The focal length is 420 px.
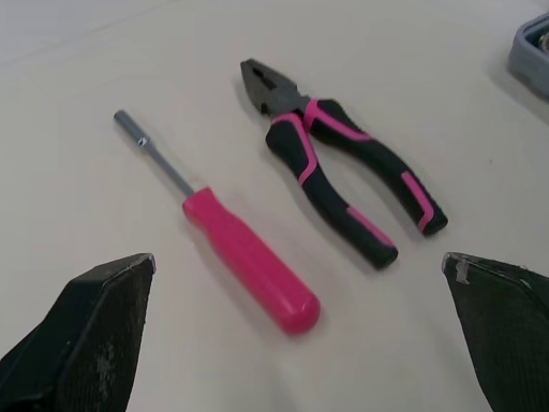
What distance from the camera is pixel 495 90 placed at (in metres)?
0.25

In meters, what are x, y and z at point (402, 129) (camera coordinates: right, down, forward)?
(0.073, -0.043, 0.243)

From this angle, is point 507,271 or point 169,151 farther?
point 169,151

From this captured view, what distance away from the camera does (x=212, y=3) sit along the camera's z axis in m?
0.32

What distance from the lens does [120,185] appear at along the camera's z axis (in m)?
0.23

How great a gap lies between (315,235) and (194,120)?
0.345ft

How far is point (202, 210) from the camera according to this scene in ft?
0.66

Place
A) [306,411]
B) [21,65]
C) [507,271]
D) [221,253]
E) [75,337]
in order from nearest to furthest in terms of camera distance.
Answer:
[75,337]
[507,271]
[306,411]
[221,253]
[21,65]

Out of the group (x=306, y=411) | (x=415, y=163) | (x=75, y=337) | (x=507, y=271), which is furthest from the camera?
(x=415, y=163)

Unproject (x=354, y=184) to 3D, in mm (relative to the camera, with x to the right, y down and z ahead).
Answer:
(42, -11, 225)

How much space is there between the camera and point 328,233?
0.687 feet

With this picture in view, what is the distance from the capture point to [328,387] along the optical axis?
0.17m

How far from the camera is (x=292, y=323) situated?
6.65 inches

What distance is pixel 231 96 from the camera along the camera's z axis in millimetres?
264

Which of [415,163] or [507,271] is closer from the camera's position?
[507,271]

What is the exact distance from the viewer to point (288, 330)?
0.562ft

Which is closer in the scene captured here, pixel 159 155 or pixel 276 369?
pixel 276 369

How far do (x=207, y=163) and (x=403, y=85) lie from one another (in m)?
0.13

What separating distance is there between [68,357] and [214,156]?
0.619ft

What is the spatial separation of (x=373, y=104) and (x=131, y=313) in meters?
0.21

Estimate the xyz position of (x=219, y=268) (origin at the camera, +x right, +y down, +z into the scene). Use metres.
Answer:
(-0.026, 0.030, 0.201)

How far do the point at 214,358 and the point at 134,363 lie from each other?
0.333 ft

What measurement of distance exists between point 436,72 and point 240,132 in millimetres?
127
